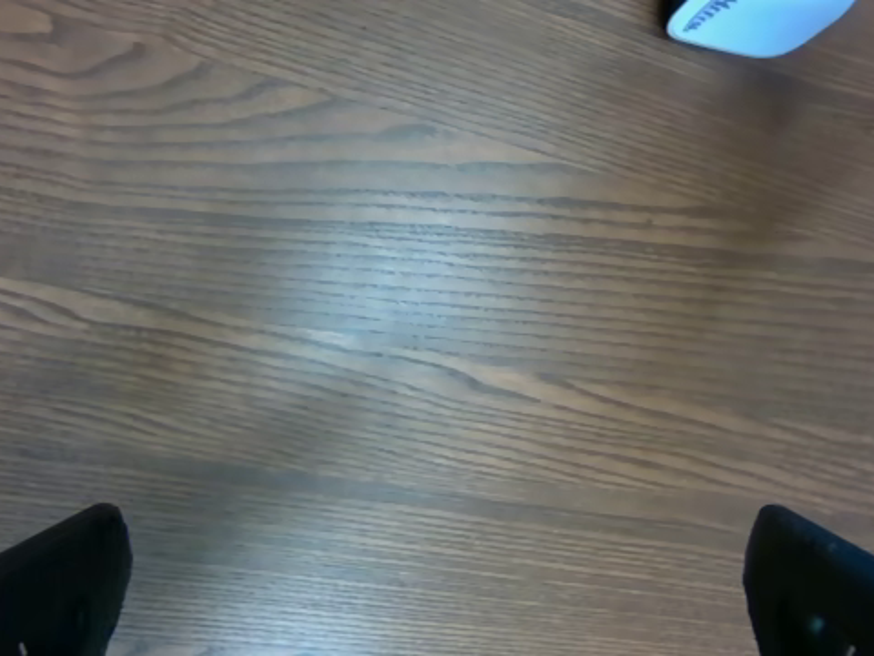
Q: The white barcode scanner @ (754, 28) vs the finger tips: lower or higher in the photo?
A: The white barcode scanner @ (754, 28) is higher in the photo.
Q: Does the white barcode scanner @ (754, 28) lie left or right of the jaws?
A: Should be right.
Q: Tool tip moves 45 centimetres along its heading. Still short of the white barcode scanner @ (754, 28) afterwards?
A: nope
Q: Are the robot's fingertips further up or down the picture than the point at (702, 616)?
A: The robot's fingertips are further up in the picture.
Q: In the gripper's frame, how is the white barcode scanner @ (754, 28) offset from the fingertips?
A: Move 18.4 centimetres right, 7.9 centimetres up and 29.9 centimetres forward.
